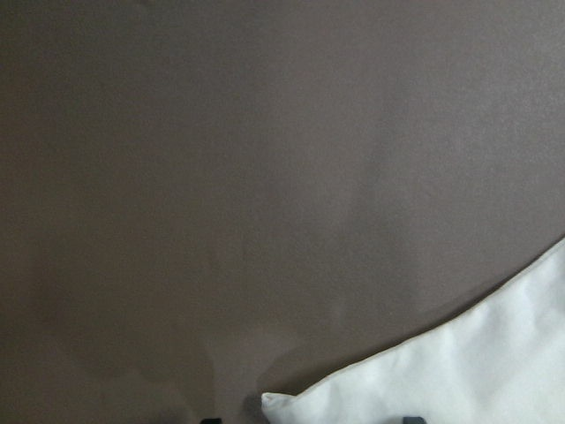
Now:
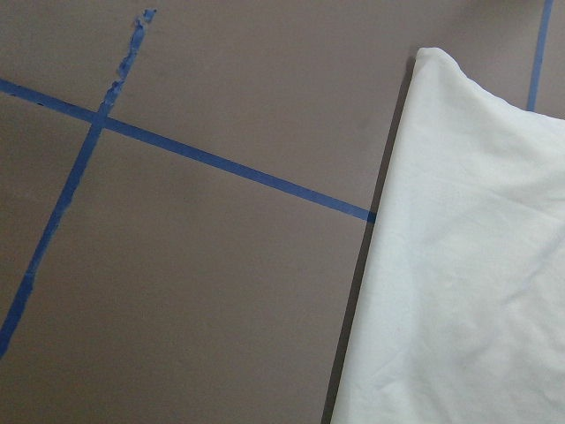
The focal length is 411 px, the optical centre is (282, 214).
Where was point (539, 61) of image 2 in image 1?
out of view
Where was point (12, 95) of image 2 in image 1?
out of view
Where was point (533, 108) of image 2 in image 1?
out of view
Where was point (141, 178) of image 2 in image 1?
out of view
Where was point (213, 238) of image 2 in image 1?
out of view
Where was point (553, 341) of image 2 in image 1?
out of view
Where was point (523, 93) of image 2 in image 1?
out of view
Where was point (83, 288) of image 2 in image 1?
out of view
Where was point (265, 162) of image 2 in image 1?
out of view
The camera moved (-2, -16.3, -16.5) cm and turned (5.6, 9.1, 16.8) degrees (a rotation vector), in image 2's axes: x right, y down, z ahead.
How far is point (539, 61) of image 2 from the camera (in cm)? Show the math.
Match in image 1: out of view, so can't triangulate
Estimated depth ≈ 45.5 cm
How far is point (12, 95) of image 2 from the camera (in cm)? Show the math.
Match in image 1: out of view, so can't triangulate
Estimated depth ≈ 33.5 cm
